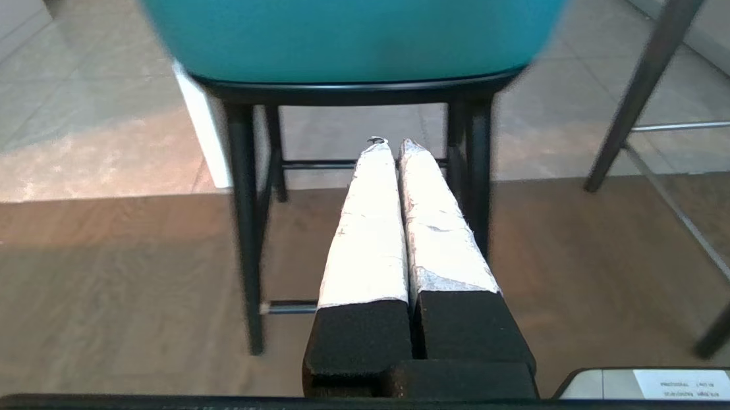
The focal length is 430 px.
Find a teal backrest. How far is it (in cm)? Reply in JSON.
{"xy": [278, 9], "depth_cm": 31.6}
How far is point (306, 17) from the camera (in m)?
0.320
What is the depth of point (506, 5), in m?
0.321
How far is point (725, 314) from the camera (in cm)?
69.7
